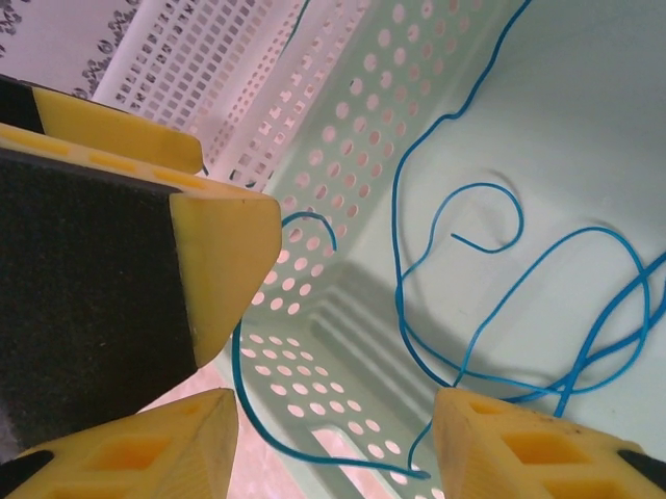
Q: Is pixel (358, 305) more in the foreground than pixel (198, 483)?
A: no
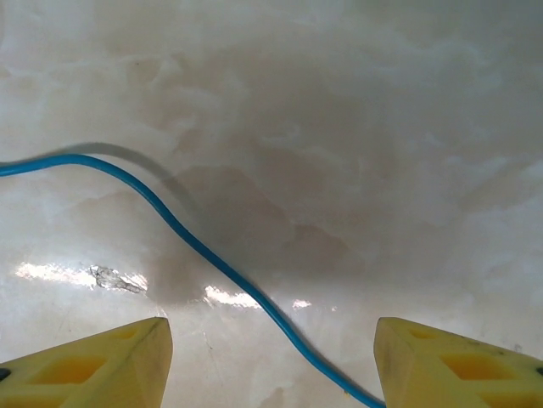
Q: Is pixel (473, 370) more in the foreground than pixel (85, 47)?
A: yes
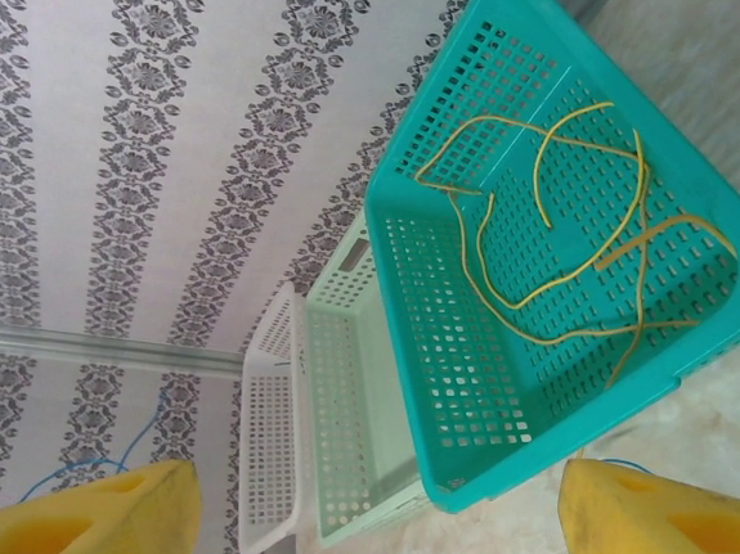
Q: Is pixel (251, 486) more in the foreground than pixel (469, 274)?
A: no
